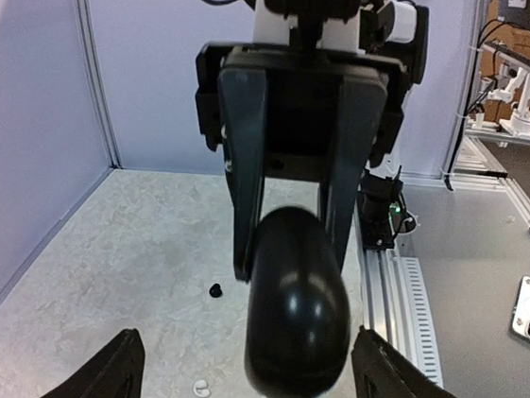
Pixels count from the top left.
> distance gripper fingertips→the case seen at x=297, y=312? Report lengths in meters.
0.043 m
